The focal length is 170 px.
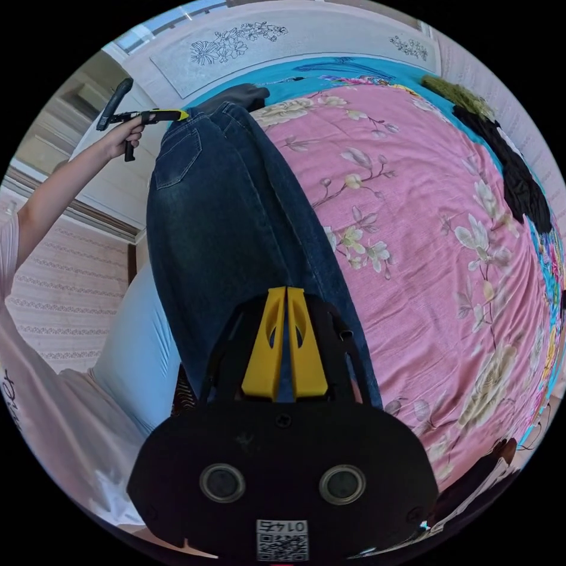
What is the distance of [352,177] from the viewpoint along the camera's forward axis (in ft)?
0.663

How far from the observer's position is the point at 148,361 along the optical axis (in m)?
0.246

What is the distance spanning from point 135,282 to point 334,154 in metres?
0.477

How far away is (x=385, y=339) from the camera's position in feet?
0.555

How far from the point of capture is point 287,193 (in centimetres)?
19.3

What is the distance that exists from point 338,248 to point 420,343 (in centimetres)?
16.2

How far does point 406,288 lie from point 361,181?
0.519 feet

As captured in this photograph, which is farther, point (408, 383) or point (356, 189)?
point (356, 189)

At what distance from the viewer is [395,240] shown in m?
0.182

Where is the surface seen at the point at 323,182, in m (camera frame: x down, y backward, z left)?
(-0.142, -0.209, -0.057)

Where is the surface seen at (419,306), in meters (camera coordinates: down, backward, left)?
(0.028, -0.166, -0.171)

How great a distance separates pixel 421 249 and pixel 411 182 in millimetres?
112

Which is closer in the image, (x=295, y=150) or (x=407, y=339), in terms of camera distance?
(x=407, y=339)

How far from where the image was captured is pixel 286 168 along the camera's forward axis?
19.9 cm

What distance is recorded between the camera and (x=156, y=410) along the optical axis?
233 millimetres

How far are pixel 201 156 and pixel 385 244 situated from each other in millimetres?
338

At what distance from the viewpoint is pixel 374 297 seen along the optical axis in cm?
17.8

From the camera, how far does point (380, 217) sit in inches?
7.41

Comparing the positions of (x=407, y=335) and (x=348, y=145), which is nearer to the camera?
(x=407, y=335)

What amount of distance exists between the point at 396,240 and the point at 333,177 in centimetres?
12.5

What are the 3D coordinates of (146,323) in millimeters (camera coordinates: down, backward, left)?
(77, -261, 272)
